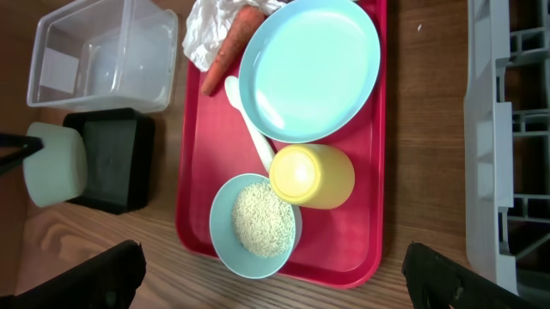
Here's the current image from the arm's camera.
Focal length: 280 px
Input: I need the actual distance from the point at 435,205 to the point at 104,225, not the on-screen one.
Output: 57.4 centimetres
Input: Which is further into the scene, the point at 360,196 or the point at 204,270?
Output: the point at 204,270
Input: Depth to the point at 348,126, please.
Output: 32.4 centimetres
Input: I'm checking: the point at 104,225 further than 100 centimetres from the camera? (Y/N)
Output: N
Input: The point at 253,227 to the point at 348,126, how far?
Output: 17.3 centimetres
